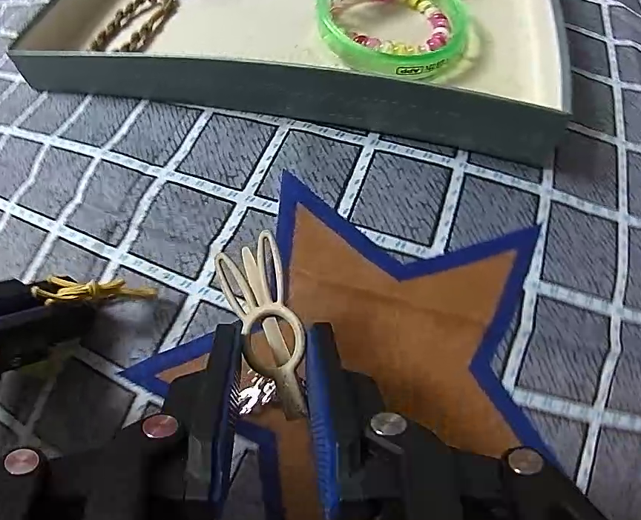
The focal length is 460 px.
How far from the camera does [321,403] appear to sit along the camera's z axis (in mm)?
92

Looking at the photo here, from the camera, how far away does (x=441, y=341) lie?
0.153 meters

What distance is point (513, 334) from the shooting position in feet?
0.495

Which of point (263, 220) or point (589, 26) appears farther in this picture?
point (589, 26)

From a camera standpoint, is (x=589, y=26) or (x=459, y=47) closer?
(x=459, y=47)

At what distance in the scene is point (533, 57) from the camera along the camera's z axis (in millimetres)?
203

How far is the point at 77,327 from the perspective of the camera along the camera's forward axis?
0.151m

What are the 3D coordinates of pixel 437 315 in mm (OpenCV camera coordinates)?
(41, 20, 156)

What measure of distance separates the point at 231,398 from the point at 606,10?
0.306 meters

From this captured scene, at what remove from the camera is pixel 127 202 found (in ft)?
0.602

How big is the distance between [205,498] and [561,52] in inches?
8.11

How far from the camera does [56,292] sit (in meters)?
0.150

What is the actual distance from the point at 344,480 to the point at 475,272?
4.25 inches

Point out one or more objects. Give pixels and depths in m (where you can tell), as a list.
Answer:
- brown star (416,312): 0.157 m
- cream looped hair tie (260,290)

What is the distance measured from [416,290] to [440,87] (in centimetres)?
7.4

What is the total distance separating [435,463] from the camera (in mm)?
72

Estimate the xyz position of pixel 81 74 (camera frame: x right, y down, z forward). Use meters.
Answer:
(-0.123, -0.096, 0.199)

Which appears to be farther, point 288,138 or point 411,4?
point 411,4
